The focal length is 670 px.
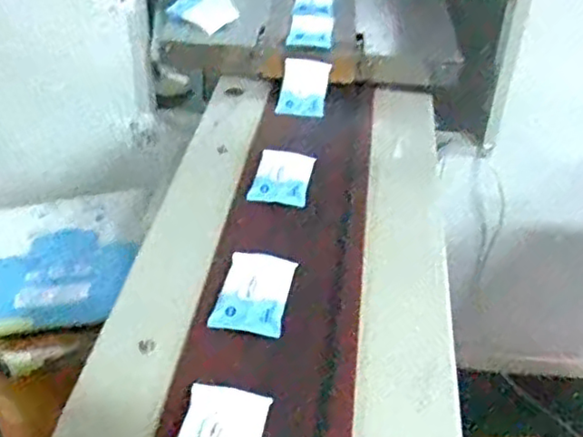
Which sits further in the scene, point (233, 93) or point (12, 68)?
point (12, 68)

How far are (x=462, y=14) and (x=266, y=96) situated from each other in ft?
1.416

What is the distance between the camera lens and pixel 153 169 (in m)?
1.608

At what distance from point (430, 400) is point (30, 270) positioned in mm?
792

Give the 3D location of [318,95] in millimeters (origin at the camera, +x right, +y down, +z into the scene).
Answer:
(56, -252, 1364)

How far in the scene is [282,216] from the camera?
1.027 m

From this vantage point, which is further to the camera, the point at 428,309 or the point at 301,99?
the point at 301,99

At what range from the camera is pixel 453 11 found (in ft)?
4.278

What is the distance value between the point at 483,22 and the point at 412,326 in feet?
2.301

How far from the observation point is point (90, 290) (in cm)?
123.4

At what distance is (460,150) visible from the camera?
154.7cm

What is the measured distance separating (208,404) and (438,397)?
0.248 m

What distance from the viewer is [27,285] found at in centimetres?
118.6

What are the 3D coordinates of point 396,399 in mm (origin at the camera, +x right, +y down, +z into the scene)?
(116, 199, 731)

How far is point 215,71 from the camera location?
1544 millimetres

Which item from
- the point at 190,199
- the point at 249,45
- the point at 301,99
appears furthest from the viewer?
the point at 249,45

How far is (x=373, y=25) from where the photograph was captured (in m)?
1.560

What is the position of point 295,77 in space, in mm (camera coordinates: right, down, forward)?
(8, -299, 1414)

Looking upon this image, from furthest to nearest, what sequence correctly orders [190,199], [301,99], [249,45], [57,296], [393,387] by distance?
[249,45]
[301,99]
[57,296]
[190,199]
[393,387]

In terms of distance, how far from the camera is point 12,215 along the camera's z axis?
146.7 cm

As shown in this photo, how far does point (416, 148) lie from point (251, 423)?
3.320 ft

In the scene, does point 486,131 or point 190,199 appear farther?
point 486,131

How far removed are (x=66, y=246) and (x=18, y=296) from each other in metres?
0.150
